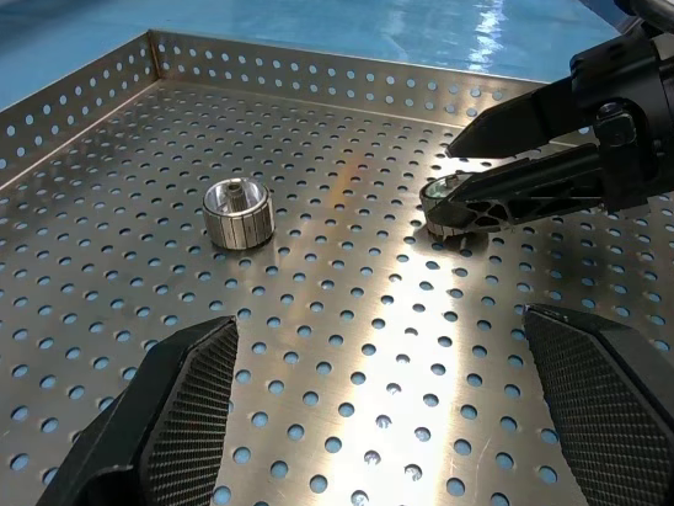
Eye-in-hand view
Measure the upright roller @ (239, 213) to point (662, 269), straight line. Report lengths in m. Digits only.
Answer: 0.209
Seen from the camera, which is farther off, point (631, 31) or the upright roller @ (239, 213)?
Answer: upright roller @ (239, 213)
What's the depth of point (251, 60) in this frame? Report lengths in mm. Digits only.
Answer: 357
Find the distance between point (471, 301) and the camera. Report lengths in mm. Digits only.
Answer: 217
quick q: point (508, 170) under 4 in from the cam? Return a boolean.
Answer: False
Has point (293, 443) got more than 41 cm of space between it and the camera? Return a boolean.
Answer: False
